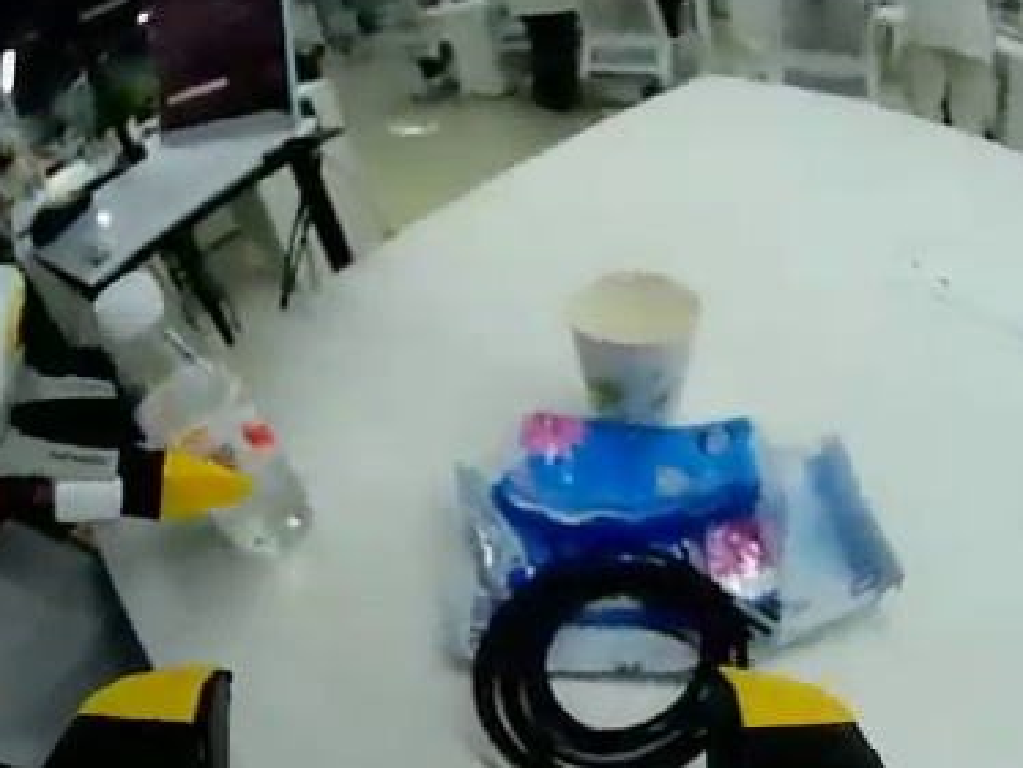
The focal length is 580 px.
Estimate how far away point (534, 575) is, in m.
0.251
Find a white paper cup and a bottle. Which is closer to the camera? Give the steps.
White paper cup: pixel (635, 321), depth ≈ 28.5 cm
Bottle: pixel (198, 411), depth ≈ 25.4 cm
Depths: 25.4 < 28.5
Answer: bottle
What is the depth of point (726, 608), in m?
0.212
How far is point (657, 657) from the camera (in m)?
0.224
